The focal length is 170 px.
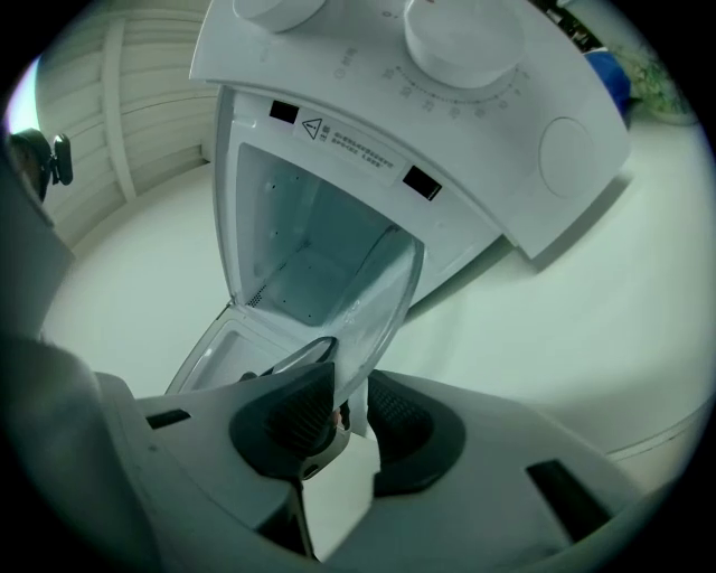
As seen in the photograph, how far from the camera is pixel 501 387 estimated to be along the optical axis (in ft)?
0.22

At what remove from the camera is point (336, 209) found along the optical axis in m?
0.41

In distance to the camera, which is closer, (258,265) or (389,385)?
(389,385)

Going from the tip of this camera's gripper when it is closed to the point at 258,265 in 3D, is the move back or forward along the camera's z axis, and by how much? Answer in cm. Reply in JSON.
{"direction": "forward", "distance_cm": 18.2}

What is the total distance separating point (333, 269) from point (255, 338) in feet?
0.93

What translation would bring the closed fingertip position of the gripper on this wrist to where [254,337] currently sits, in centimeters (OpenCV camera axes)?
(-18.8, 4.9, 18.4)

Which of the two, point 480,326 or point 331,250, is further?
point 331,250

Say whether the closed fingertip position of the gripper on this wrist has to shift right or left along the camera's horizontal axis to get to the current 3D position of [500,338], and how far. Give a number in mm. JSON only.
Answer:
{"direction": "right", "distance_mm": 98}

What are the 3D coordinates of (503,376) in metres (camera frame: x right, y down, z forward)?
(0.083, 0.052, 0.070)

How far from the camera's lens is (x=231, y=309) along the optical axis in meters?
0.29

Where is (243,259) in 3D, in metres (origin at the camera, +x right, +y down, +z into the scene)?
(-0.164, -0.037, 0.220)

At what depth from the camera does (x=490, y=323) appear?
0.10m

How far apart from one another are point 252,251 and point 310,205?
210mm

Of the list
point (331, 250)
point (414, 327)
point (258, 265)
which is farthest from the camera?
point (331, 250)

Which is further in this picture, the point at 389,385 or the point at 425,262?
the point at 425,262

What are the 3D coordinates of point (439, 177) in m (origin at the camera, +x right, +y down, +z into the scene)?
(0.050, -0.064, 0.085)

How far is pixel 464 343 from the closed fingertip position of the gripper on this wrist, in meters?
0.09

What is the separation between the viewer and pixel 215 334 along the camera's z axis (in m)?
0.26

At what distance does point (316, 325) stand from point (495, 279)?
342 millimetres

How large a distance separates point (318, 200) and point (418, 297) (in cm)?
34.6

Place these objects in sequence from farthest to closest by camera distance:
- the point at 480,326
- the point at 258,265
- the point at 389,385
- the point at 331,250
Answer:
the point at 331,250 > the point at 258,265 > the point at 480,326 > the point at 389,385

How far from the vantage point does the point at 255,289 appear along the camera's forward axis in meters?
0.32

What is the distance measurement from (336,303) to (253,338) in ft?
0.69

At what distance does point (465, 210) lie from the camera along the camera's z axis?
0.308ft

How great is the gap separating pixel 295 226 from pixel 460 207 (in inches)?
14.82

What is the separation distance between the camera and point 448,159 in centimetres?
7.6

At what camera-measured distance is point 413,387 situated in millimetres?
75
